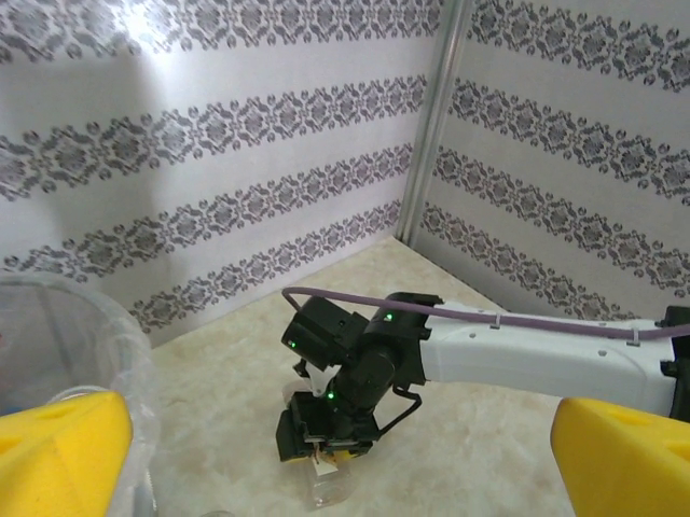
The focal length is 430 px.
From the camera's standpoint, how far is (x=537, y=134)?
720 mm

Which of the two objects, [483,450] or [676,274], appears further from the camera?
[676,274]

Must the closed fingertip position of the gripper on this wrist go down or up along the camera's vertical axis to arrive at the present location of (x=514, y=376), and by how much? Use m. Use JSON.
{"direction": "down", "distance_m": 0.060}

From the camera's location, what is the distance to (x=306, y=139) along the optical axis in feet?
2.251

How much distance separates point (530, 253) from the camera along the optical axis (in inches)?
31.90

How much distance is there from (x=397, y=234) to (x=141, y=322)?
59.9 cm

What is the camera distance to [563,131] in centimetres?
68.7

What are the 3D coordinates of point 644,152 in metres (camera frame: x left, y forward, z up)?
(-0.449, 0.615, 0.161)

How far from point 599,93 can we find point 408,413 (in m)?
0.548

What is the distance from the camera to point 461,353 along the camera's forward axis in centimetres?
35.8

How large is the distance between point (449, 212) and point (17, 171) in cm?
75.1

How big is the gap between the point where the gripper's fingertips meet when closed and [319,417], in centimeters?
41.7

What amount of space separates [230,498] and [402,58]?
0.723 meters

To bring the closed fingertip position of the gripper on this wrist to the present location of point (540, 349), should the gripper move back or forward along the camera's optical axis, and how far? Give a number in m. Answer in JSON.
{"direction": "forward", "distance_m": 0.233}

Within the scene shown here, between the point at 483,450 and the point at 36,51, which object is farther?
the point at 483,450

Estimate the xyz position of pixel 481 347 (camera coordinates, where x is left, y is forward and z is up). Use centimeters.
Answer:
(-11.8, 34.7, -7.0)

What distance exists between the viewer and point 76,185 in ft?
1.595

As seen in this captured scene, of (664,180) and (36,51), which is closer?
(36,51)

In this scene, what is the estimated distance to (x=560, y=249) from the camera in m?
0.763

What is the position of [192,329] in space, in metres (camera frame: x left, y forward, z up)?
(0.250, 0.728, -0.115)

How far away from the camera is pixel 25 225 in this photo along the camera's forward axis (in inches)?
18.56

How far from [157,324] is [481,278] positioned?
25.50 inches

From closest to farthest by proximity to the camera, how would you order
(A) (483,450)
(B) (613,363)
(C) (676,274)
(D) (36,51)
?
(B) (613,363), (D) (36,51), (A) (483,450), (C) (676,274)

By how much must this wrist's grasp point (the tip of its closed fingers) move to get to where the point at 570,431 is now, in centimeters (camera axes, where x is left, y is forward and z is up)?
(-4.8, -0.5, -0.1)

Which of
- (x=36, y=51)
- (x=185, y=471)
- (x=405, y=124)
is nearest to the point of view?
(x=36, y=51)

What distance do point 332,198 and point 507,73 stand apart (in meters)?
0.371

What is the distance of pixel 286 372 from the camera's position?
2.224 ft
